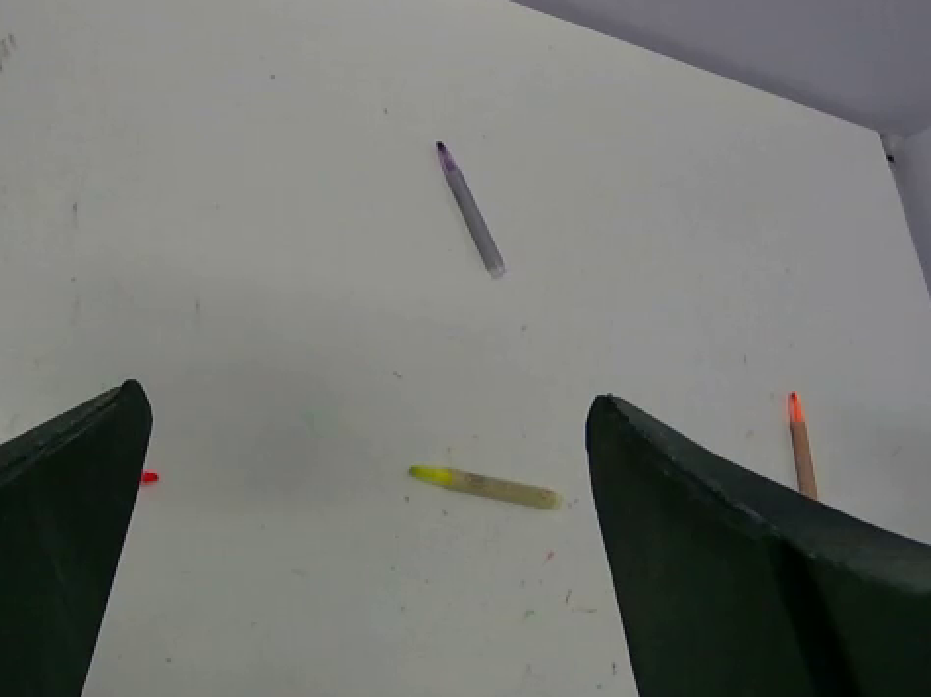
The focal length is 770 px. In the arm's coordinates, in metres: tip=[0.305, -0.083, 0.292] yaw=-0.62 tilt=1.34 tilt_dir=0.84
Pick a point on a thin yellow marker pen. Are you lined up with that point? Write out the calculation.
Thin yellow marker pen: at (472, 483)
Going straight down, the gripper lands at: (137, 562)
Offset right in the picture ≈ 0.190 m
Offset up in the picture ≈ 0.059 m
Picture right, in the arm's axes = (cos(yaw), sin(yaw)) = (cos(-0.62), sin(-0.62)) = (0.814, -0.581)
Picture up, in the arm's axes = (-sin(yaw), cos(yaw)) = (0.581, 0.814)
Move = offset right * picture right + offset up * picture up = 0.190 * (0.814, -0.581) + 0.059 * (0.581, 0.814) = (0.189, -0.062) m
Goal = tip + move = (0.305, -0.083) + (0.189, -0.062) = (0.494, -0.145) m
Length of the move = sqrt(0.189^2 + (-0.062)^2) = 0.199 m
Lined up (within 0.02 m)? 0.199 >= 0.02, so no
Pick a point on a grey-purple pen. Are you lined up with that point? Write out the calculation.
Grey-purple pen: at (476, 224)
Going straight down, the gripper lands at: (137, 562)
Offset right in the picture ≈ 0.193 m
Offset up in the picture ≈ 0.240 m
Picture right, in the arm's axes = (cos(yaw), sin(yaw)) = (cos(-0.62), sin(-0.62)) = (0.814, -0.581)
Picture up, in the arm's axes = (-sin(yaw), cos(yaw)) = (0.581, 0.814)
Move = offset right * picture right + offset up * picture up = 0.193 * (0.814, -0.581) + 0.240 * (0.581, 0.814) = (0.297, 0.083) m
Goal = tip + move = (0.305, -0.083) + (0.297, 0.083) = (0.602, 0.000) m
Length of the move = sqrt(0.297^2 + 0.083^2) = 0.308 m
Lined up (within 0.02 m)? 0.308 >= 0.02, so no
